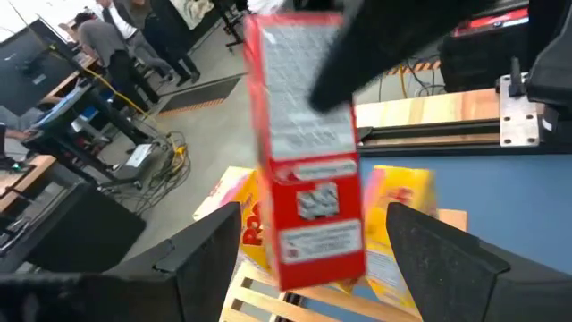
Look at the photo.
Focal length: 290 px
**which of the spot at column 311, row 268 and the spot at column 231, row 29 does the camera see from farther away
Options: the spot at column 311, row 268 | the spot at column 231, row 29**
the spot at column 231, row 29

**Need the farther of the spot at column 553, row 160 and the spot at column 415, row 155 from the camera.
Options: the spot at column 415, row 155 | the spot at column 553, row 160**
the spot at column 415, row 155

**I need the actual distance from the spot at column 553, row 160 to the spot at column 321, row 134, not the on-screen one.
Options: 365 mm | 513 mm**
513 mm

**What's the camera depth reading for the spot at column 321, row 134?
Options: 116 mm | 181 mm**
116 mm

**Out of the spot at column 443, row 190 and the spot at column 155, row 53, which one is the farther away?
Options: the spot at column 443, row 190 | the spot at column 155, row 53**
the spot at column 155, row 53

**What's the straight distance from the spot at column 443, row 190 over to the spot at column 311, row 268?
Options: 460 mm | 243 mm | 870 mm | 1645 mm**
460 mm

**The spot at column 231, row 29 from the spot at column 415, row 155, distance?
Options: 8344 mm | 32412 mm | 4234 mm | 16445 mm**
4234 mm

